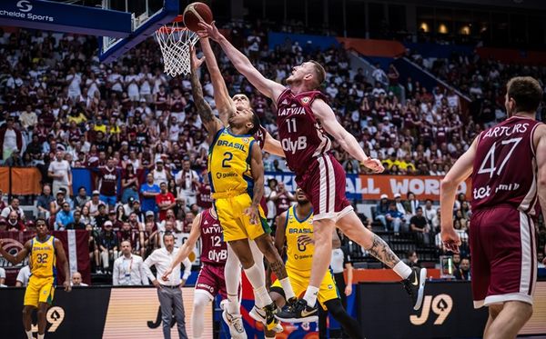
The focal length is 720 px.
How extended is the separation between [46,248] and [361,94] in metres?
17.7

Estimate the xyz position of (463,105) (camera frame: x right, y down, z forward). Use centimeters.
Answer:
(869, -290, 3291)

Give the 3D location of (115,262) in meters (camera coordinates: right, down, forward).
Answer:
(-3.46, 2.03, 15.81)

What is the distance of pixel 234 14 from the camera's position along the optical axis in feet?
108

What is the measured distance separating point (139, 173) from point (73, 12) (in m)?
8.27

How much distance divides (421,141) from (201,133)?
889cm

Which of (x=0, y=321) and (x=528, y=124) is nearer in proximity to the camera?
(x=528, y=124)

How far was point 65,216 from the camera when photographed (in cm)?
1748

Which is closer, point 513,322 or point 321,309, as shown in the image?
point 513,322

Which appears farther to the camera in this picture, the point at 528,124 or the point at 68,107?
the point at 68,107

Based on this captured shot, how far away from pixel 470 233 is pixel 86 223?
43.8ft

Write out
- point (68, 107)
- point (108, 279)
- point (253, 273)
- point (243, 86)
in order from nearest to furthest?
point (253, 273) < point (108, 279) < point (68, 107) < point (243, 86)

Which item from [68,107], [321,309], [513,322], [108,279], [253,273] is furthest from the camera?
[68,107]

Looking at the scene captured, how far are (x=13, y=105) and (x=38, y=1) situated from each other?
10.7 m

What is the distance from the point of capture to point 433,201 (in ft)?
77.2

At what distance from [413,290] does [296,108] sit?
2382mm

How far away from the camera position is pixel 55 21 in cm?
1166

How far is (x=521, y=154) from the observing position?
5.55m

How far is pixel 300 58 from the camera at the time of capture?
3072 centimetres

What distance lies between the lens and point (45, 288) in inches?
549

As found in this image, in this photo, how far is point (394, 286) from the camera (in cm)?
1614

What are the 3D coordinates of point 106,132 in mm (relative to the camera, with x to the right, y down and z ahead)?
(-4851, -1090, 21094)

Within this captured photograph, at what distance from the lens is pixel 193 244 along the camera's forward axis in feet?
37.7
